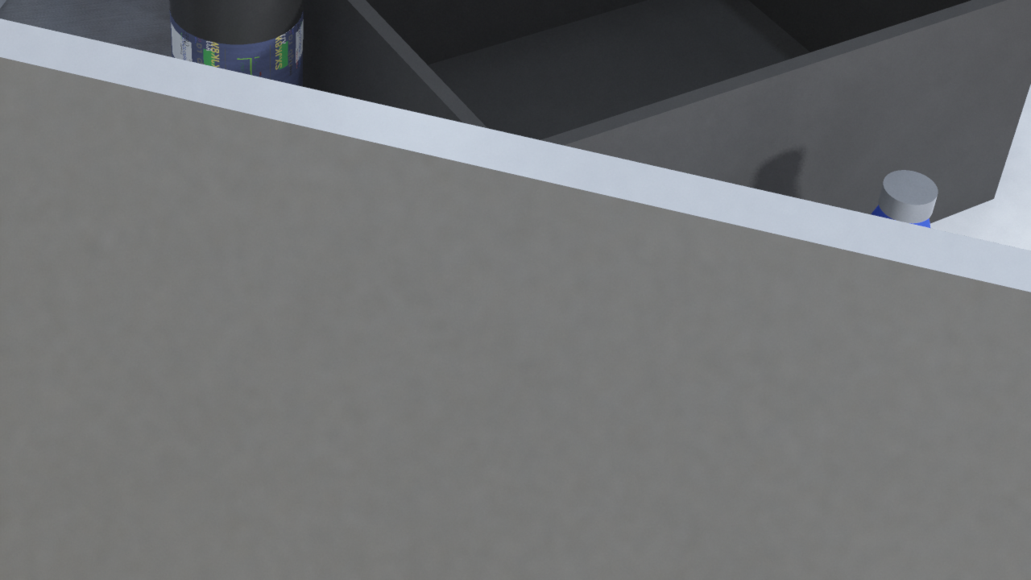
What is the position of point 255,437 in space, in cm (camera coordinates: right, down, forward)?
(-9.7, 5.5, 71.9)

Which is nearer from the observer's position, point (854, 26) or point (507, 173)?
point (507, 173)

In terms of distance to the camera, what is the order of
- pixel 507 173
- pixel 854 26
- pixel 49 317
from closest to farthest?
1. pixel 507 173
2. pixel 49 317
3. pixel 854 26

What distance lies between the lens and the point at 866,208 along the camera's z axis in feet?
3.916

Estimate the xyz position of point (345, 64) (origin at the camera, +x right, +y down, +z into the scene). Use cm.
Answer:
(-9.8, -13.0, 111.1)

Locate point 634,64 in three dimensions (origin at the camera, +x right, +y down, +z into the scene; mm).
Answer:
(83, -158, 1347)

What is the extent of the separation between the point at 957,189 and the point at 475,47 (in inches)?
13.62

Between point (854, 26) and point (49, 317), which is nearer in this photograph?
point (49, 317)

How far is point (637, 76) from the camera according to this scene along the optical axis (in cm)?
133.7

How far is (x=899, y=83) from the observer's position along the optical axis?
1.130 m

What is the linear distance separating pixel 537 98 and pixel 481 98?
0.039m

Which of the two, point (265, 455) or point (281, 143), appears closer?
point (281, 143)

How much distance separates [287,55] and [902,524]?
55.5 centimetres

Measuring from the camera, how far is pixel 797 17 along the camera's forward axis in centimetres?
137.7

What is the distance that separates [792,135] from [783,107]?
0.027 m

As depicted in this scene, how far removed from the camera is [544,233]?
0.618 m

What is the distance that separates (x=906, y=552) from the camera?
26.34 inches

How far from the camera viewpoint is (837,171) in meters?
1.151

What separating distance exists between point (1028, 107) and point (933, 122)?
20.8 cm

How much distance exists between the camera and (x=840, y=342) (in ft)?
2.020

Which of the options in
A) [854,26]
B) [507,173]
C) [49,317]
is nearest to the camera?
[507,173]

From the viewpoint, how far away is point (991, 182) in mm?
1257

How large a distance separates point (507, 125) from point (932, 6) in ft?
0.947
